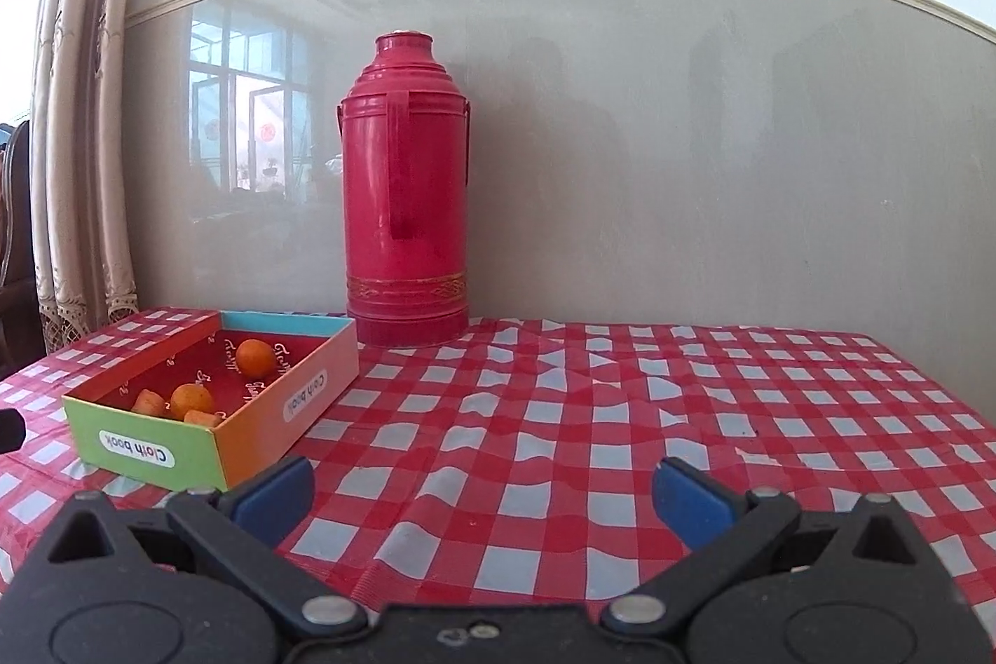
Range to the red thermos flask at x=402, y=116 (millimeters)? 477
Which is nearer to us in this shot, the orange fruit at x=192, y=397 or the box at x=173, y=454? box
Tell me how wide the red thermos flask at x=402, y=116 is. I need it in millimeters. 138
